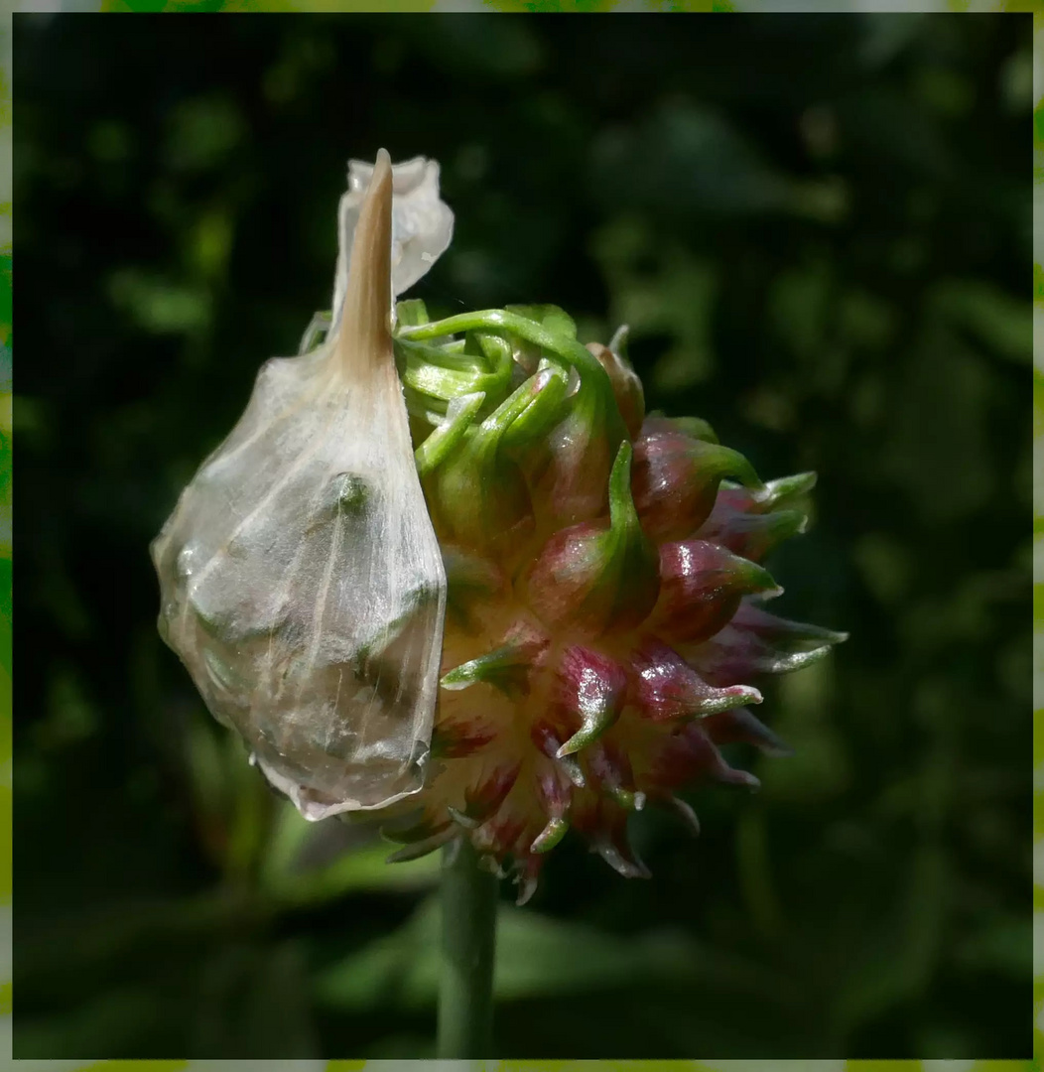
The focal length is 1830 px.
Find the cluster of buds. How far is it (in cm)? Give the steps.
Position in the image: (475, 567)
Opposite edges: (266, 369), (753, 781)
Size in the image = √((753 − 266)² + (781 − 369)²) = 638 px
Actual size ≈ 2.7 cm
Depth = focal length × actual size ÷ size in the image = 1830 × 2.7 ÷ 638 = 7.7 cm
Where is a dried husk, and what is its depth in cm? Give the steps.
Position in the image: (318, 558)
Opposite edges: (307, 815), (382, 150)
Size in the image = √((382 − 307)² + (815 − 150)²) = 669 px
Actual size ≈ 2.8 cm
Depth = focal length × actual size ÷ size in the image = 1830 × 2.8 ÷ 669 = 7.7 cm
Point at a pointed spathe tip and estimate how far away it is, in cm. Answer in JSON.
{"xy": [370, 278], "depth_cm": 7.6}
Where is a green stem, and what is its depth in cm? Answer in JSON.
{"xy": [467, 956], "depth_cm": 8.1}
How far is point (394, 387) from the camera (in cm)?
7.6
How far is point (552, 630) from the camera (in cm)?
7.7
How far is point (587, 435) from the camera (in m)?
0.076
